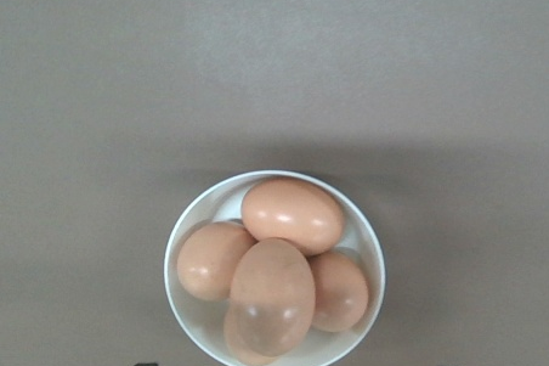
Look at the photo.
**How wide is the brown egg at pixel 286,208 from the gripper's point of view? No need to be exact. Say it as you would aloud.**
three centimetres

**Distance of the brown egg at pixel 286,208 relative to the white bowl at pixel 218,204? No need to be exact. Say it as you would aloud.**
five centimetres

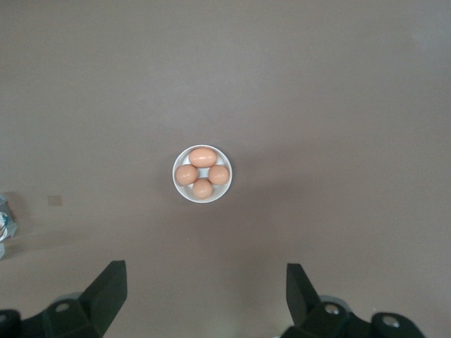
**Distance of the white bowl at pixel 182,160 relative to the brown egg at pixel 202,158? No need to be exact. Say it as you would aloud.**
five centimetres

